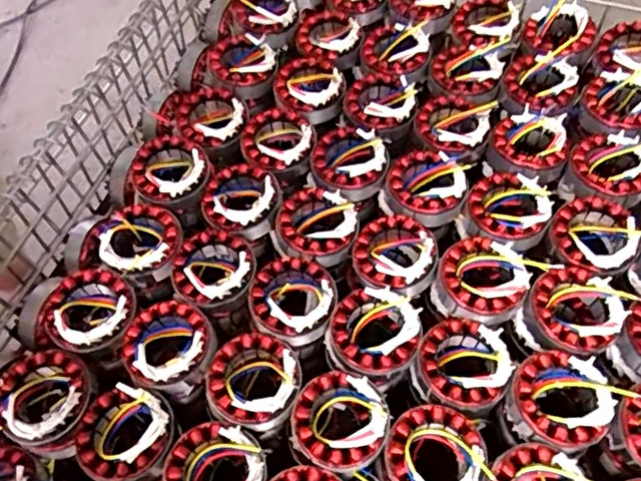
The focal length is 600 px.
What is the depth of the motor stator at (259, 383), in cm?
57.4
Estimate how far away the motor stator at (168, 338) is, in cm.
58.8
